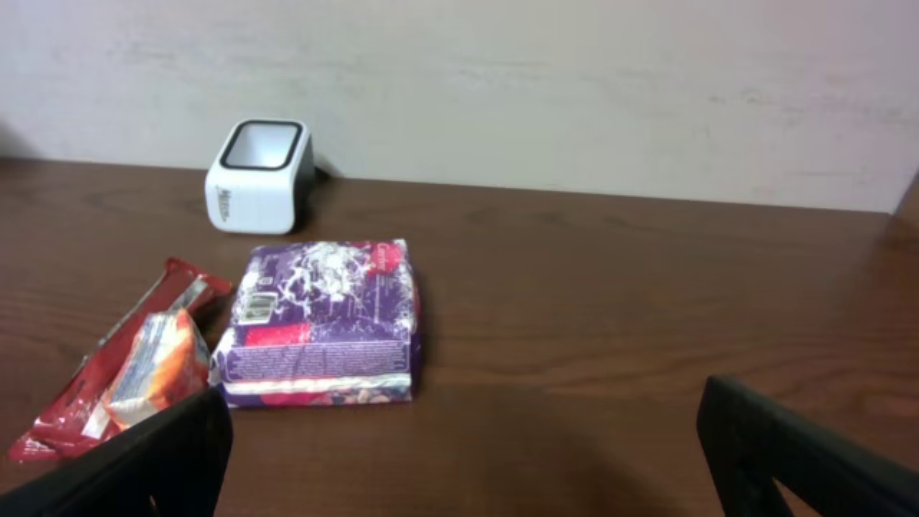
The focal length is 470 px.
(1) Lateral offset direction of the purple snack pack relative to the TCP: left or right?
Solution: Left
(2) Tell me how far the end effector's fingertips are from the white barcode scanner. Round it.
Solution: 42 centimetres
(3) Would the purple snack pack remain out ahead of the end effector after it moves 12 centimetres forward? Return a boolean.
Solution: True
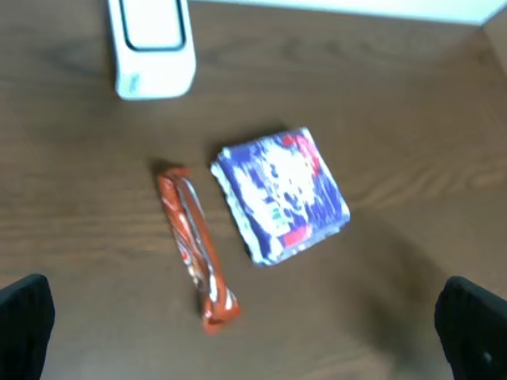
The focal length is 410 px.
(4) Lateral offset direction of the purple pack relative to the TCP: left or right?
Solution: Right
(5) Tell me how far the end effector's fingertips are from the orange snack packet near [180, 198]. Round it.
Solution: 33 centimetres
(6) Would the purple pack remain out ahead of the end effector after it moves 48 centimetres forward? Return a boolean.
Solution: False
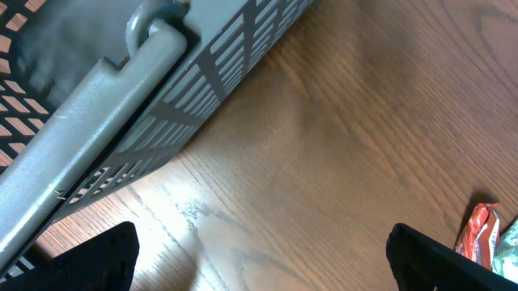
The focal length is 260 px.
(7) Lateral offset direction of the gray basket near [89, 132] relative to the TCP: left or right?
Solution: Left
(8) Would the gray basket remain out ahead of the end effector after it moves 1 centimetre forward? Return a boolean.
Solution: True
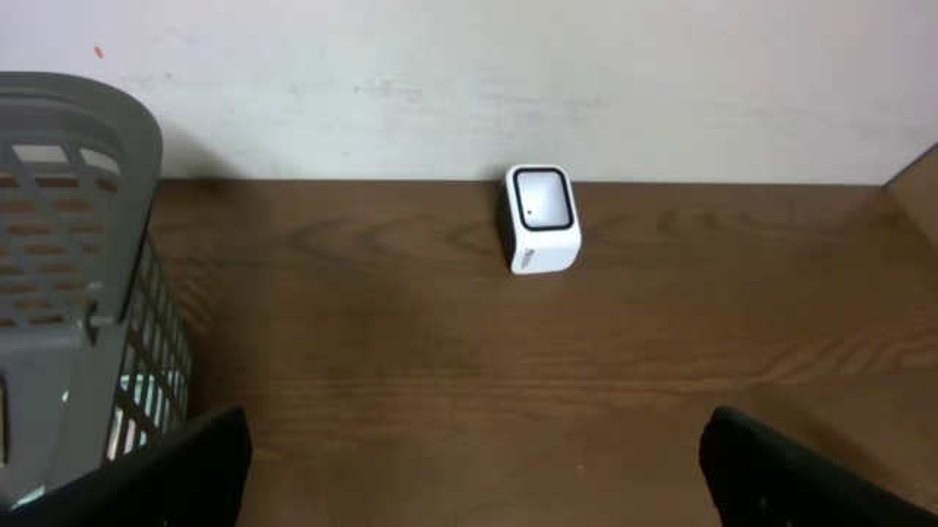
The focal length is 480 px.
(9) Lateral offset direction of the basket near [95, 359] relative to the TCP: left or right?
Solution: Left
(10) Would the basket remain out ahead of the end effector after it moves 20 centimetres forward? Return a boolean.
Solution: False
